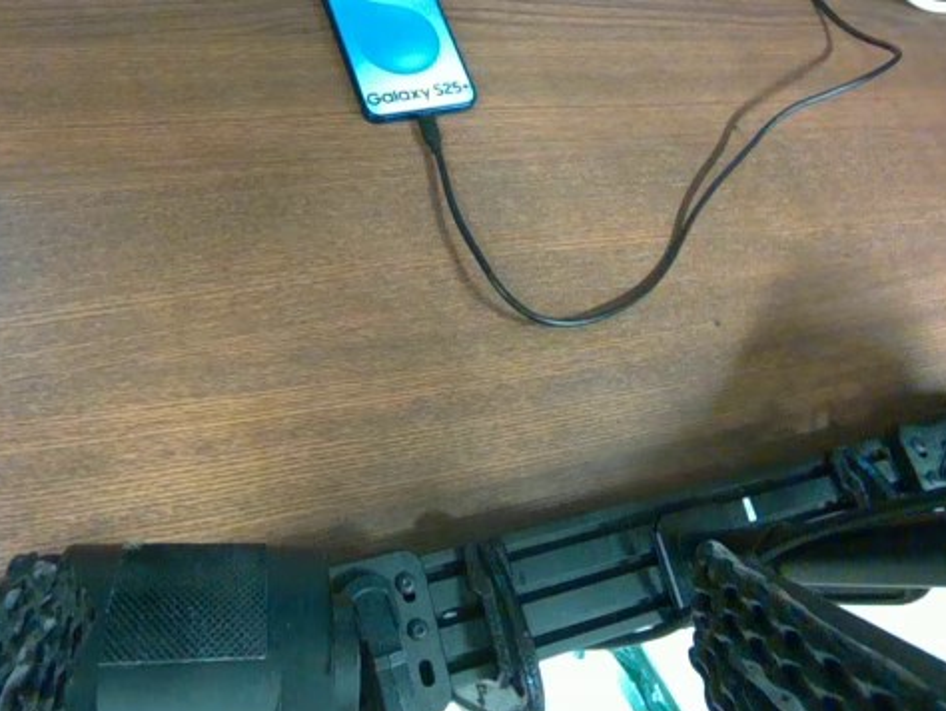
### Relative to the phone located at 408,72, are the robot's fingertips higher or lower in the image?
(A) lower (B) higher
(A)

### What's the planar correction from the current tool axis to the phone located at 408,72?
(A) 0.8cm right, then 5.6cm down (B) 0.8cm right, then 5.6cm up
(B)

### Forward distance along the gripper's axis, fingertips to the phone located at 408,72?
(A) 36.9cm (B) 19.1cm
(A)

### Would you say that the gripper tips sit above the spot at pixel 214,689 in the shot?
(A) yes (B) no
(A)

